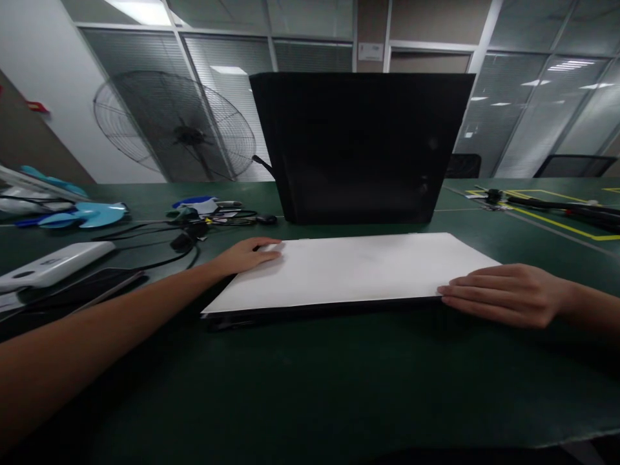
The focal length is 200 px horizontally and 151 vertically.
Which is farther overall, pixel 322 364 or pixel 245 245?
pixel 245 245

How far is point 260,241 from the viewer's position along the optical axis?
447 mm

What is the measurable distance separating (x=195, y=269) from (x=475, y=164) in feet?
7.975

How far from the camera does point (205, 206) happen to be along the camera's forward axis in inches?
29.21

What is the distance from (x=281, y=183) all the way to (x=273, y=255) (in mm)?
250

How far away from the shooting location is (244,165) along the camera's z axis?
10.172 ft

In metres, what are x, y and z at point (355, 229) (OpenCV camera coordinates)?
(0.136, -0.014, 0.584)

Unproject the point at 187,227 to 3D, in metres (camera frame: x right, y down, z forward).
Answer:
(-0.319, -0.019, 0.629)

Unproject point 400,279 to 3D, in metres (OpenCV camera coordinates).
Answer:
(0.140, 0.097, 0.289)

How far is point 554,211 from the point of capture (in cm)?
54.4

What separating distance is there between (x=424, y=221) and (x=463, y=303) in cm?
40.9

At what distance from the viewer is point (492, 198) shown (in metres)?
0.664

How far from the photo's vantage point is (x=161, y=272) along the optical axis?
0.455 m

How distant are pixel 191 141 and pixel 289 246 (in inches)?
66.15

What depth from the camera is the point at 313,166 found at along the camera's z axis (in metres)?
0.469

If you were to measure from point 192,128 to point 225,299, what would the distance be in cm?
186.5

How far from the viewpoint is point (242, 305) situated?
0.280 meters

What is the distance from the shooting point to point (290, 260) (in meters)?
0.401

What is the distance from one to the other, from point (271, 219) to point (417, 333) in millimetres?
516
